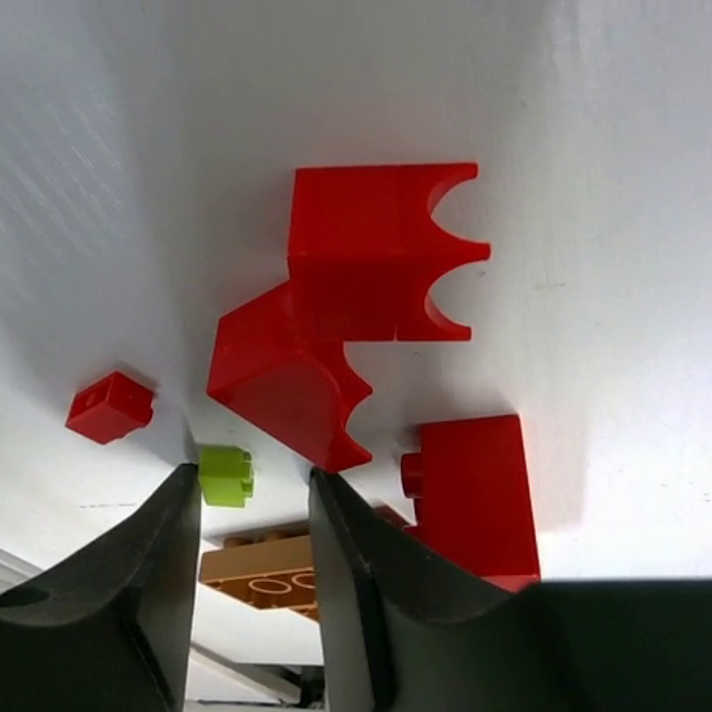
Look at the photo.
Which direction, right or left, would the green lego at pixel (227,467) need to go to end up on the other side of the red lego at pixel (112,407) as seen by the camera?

left

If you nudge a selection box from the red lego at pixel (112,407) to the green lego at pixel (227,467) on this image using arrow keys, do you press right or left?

right

